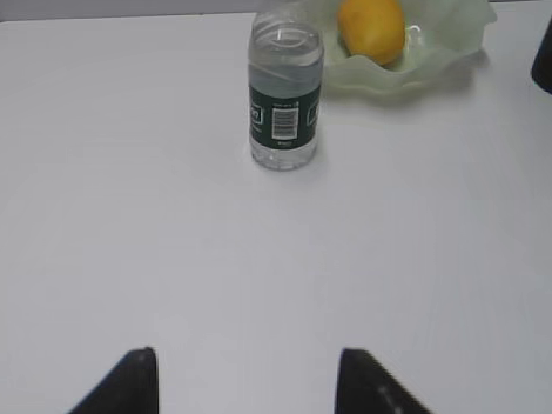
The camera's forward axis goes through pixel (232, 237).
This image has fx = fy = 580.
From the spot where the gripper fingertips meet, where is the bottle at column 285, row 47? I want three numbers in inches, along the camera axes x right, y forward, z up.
(1.5, 12.2, 6.7)
